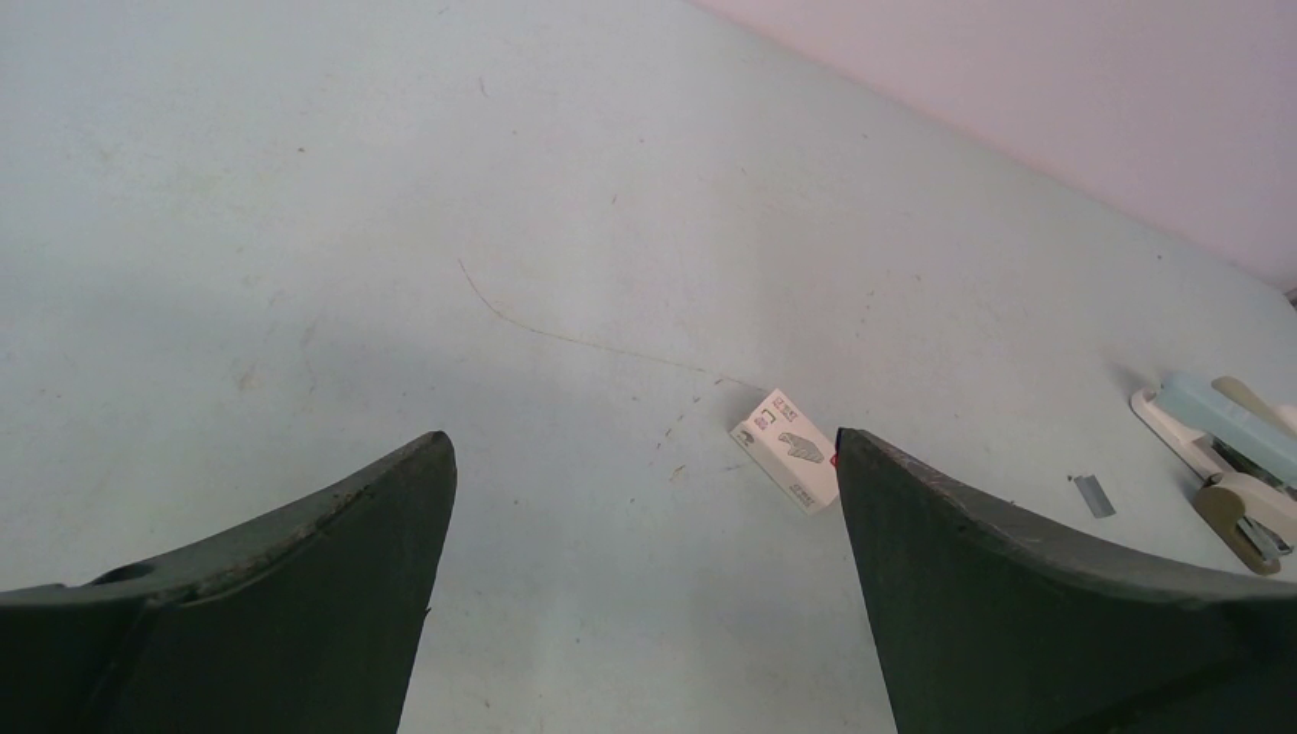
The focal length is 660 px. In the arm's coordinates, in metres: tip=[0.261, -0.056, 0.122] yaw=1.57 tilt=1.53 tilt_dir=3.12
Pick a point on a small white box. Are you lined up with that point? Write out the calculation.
Small white box: pixel (780, 439)
Spot straight below the gripper: (522, 601)
Gap right in the image ≈ 0.108 m
Gap up in the image ≈ 0.081 m
Image right, in the arm's axes = (cos(yaw), sin(yaw)) = (cos(1.57), sin(1.57)) = (0.001, 1.000)
Image up, in the arm's axes = (-sin(yaw), cos(yaw)) = (-1.000, 0.001)
Move = gap right × image right + gap up × image up = 0.108 × (0.001, 1.000) + 0.081 × (-1.000, 0.001) = (-0.081, 0.108) m
New position = tip + move = (0.261, -0.056) + (-0.081, 0.108) = (0.180, 0.052) m
Length of the move = √((-0.081)² + 0.108²) = 0.135 m
Lined up (within 0.02 m)? 0.135 ≥ 0.02, so no
